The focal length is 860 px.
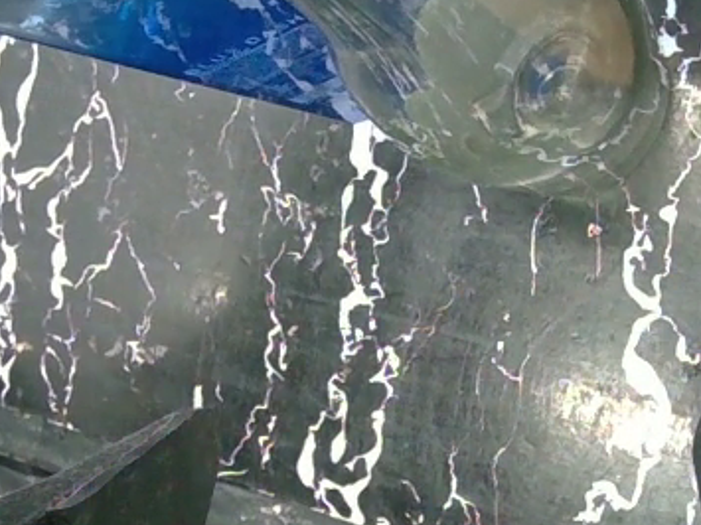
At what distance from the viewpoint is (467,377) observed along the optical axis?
1.267 feet

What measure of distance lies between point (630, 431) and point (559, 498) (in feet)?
0.148

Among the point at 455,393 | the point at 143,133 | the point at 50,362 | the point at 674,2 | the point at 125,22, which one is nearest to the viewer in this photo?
the point at 125,22

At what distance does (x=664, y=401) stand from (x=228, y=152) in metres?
0.237

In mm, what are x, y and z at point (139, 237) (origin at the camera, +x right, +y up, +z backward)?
(-105, 12, -456)

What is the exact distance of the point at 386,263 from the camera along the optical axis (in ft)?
1.313

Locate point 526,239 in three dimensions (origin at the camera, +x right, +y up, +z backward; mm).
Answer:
(78, 10, -372)

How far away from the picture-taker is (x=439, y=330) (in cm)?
39.1

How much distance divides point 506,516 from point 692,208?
161 mm

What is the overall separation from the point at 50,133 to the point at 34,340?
11.1 cm

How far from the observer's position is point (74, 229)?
47.2 cm

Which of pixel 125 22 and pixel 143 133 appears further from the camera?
pixel 143 133

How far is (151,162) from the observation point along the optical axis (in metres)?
0.450

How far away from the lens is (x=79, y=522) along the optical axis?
0.321 ft

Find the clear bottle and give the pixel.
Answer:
[526, 70]

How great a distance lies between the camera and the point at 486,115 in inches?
8.58

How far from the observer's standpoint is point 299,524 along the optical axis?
1.403 ft

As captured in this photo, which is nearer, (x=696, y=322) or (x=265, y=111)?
(x=696, y=322)
